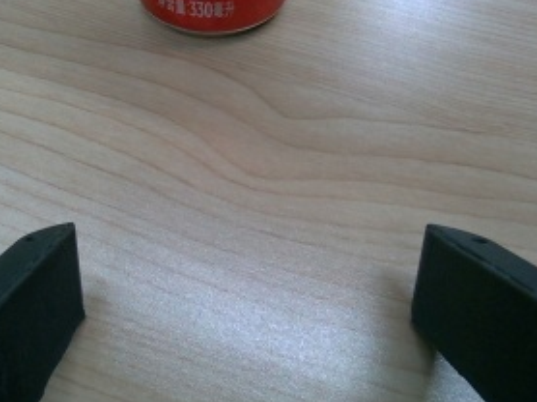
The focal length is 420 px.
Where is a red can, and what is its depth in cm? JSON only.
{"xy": [199, 12], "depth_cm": 13.9}
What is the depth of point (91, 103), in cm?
13.5
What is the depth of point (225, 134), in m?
0.129
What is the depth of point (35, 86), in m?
0.139
